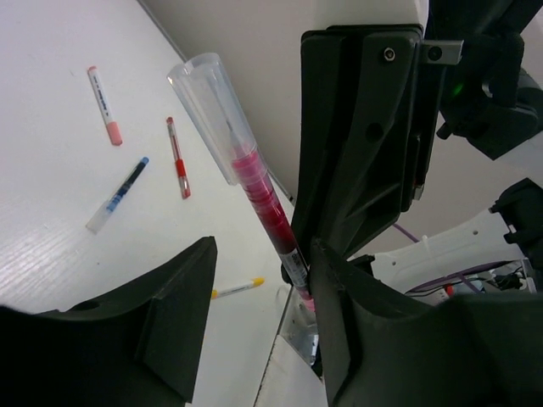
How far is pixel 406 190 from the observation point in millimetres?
191

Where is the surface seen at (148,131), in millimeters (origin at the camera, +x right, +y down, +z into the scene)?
(-193, -110, 508)

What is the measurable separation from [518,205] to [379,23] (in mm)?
384

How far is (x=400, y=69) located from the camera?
144mm

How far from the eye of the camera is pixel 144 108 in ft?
1.71

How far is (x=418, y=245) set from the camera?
0.50 meters

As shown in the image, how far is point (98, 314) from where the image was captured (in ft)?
0.21

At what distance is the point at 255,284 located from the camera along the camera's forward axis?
542 millimetres

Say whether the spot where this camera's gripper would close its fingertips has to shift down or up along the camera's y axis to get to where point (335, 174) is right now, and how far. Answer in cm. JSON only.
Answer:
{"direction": "up", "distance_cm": 3.3}

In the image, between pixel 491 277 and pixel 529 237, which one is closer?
pixel 529 237

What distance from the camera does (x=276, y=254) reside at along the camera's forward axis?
2.081 ft

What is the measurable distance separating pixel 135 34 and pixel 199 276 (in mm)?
611

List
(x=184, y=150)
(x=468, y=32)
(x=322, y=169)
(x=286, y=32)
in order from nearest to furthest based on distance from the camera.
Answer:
(x=322, y=169) < (x=468, y=32) < (x=184, y=150) < (x=286, y=32)

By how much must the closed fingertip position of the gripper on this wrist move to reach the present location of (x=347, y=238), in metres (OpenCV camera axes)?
(0.045, 0.000, 0.025)

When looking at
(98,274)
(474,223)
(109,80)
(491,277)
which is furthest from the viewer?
(491,277)

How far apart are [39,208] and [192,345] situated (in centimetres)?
31.0

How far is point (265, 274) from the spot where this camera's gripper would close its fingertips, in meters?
0.45

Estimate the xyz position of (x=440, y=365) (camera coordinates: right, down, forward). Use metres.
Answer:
(0.020, 0.020, 0.040)

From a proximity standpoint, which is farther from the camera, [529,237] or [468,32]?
[529,237]

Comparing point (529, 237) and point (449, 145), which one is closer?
point (529, 237)

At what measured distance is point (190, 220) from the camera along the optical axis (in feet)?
1.62

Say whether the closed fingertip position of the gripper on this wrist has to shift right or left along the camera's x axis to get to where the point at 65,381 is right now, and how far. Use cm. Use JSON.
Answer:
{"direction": "left", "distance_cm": 2.6}

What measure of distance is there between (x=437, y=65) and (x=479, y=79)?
0.09 meters

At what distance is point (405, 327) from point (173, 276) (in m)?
0.07

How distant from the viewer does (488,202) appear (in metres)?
0.73

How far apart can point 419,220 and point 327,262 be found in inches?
30.13

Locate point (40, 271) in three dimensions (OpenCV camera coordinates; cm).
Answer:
(-22.1, 6.4, 31.0)
